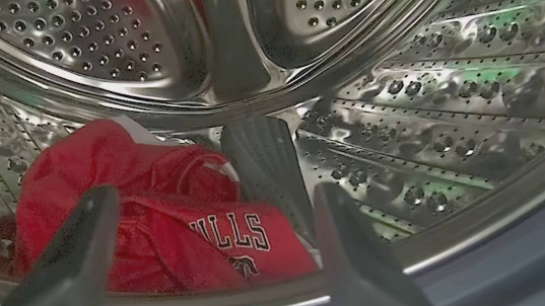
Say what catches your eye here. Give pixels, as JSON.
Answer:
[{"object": "drum", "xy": [36, 0]}]

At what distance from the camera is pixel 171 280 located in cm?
26.4

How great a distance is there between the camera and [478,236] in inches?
8.34

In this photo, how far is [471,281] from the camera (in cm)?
20.5

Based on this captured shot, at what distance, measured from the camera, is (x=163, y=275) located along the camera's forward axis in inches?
10.40

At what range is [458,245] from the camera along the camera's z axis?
21.7cm
